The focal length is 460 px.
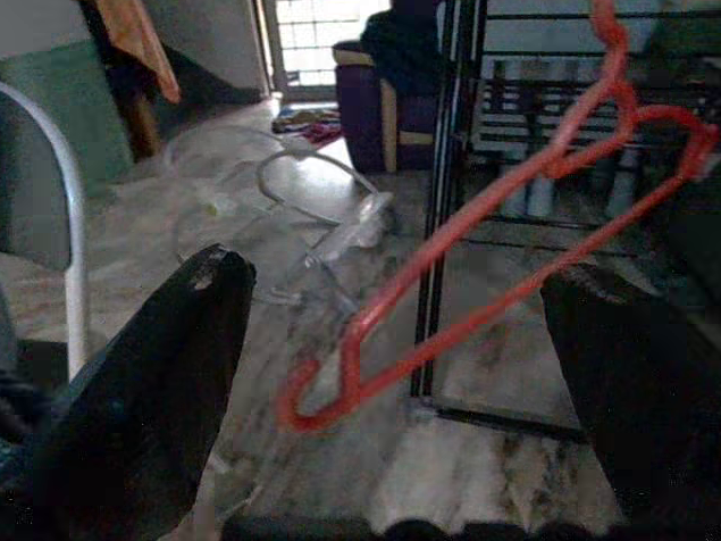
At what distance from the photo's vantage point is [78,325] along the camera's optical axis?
1.532 feet

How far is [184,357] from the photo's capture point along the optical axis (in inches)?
2.64

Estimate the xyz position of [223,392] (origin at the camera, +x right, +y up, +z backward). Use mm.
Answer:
(-25, -22, -83)

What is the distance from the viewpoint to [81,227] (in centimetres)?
46.0

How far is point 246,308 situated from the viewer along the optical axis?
9.8cm

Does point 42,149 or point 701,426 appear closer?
point 701,426

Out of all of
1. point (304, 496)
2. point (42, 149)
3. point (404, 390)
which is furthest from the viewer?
point (404, 390)

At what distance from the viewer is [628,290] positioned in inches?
3.22

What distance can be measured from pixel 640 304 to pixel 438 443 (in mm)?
862

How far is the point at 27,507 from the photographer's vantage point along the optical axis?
5.1 cm

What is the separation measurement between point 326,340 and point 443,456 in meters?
0.375

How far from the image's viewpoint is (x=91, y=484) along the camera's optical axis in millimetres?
57

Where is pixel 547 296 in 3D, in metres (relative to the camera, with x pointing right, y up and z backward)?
(0.043, -0.006, -0.105)

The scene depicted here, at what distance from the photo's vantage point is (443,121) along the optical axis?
0.718 m

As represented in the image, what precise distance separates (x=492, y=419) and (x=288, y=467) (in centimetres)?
38.5

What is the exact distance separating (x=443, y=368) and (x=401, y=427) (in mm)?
176

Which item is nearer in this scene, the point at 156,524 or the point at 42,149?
the point at 156,524
